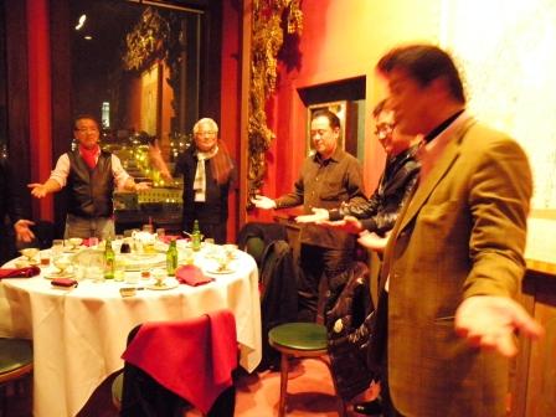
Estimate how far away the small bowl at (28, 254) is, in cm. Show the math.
Opposite edges: (20, 251), (39, 251)
True span ≈ 11.8 cm
Apparent span = 39 - 20 = 19 px
Focal length ≈ 450 px
Depth = focal length * true span / apparent span = 450 * 11.8 / 19 = 279.5 cm
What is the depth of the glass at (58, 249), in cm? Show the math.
Opposite edges: (57, 239), (57, 258)
True span ≈ 13.0 cm
Apparent span = 258 - 239 = 19 px
Depth = focal length * true span / apparent span = 450 * 13.0 / 19 = 307.9 cm
